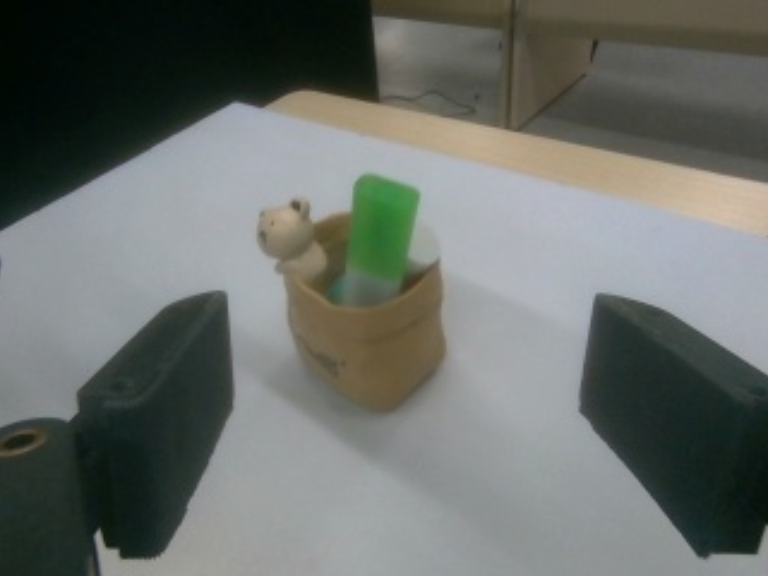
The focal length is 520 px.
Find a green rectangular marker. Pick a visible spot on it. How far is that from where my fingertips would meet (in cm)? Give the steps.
Where the fingertips would meet: at (400, 318), depth ≈ 11.2 cm
Green rectangular marker: at (380, 234), depth ≈ 19.8 cm
Ahead = object depth - fingertip depth = 19.8 - 11.2 = 8.6 cm
Right of the fingertips ≈ -0.1 cm
Down from the fingertips ≈ -2.7 cm
Straight-line distance = √(ahead² + right² + down²) = √(8.6² + (-0.1)² + (-2.7)²) = 9.0 cm
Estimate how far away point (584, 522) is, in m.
0.22
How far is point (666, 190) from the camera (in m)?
0.41
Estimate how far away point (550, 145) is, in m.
0.48
